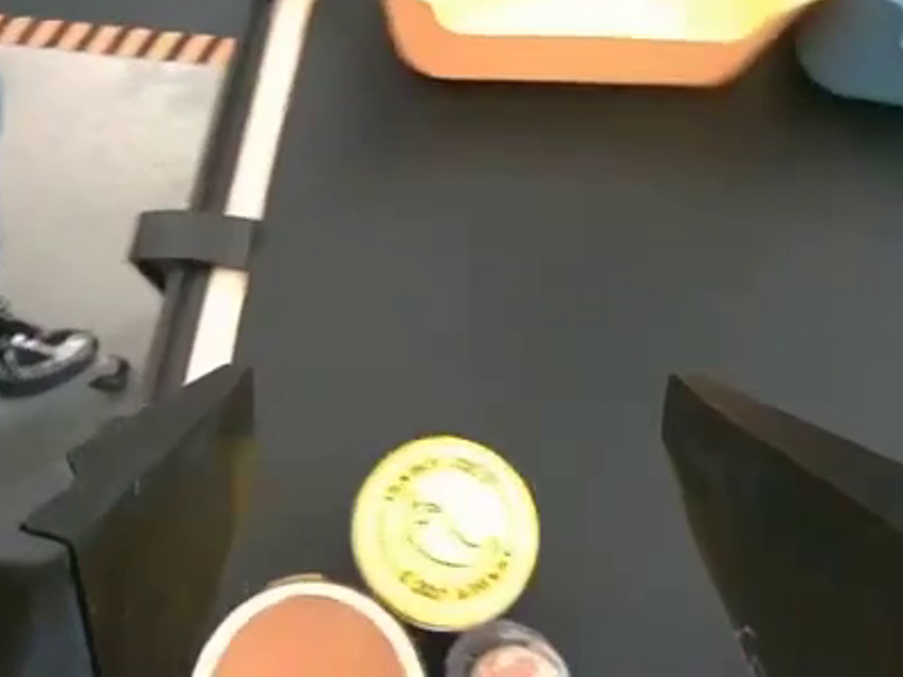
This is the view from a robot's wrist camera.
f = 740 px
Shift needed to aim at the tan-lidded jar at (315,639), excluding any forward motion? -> Left: 3.1 cm / down: 9.8 cm
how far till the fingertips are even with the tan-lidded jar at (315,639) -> 4.6 cm
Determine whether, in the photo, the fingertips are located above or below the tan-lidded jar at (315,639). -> Above
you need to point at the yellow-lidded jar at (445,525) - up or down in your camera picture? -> Down
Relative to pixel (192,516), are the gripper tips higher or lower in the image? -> Higher
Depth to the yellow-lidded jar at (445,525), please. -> 19.3 cm
